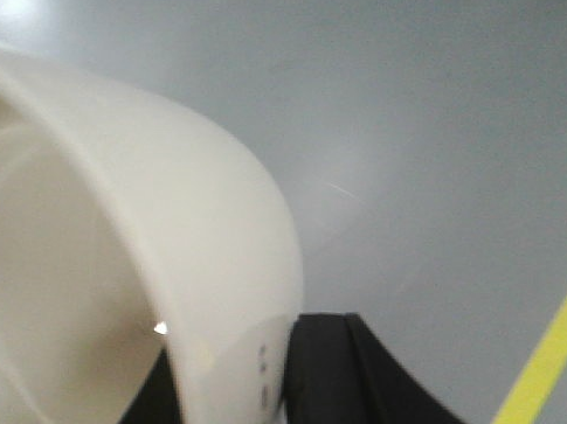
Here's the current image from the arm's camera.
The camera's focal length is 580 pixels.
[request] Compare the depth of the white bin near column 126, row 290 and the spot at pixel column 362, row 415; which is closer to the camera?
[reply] The spot at pixel column 362, row 415.
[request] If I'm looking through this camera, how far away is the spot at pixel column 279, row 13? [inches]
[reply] 77.2in.
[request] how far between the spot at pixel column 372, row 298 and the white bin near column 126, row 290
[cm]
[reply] 111.3cm.
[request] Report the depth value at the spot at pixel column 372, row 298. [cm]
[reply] 124.4cm.
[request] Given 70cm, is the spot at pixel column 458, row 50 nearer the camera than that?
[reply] No.
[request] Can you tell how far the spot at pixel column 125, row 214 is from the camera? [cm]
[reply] 8.2cm.
